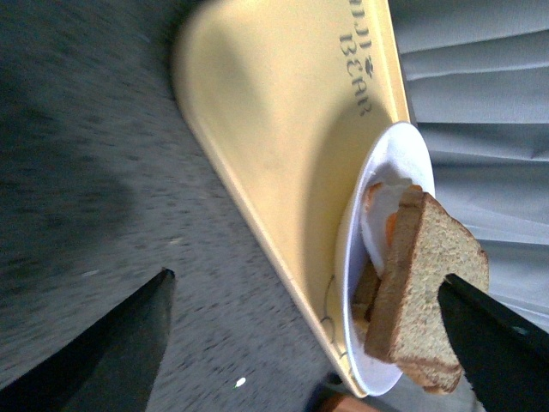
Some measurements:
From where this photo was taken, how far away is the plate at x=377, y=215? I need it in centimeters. Approx. 25.0 cm.
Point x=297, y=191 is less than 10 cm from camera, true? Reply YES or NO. NO.
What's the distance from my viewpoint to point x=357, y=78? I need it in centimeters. Approx. 25.7 cm.
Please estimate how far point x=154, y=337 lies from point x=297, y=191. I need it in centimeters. Approx. 12.8 cm.
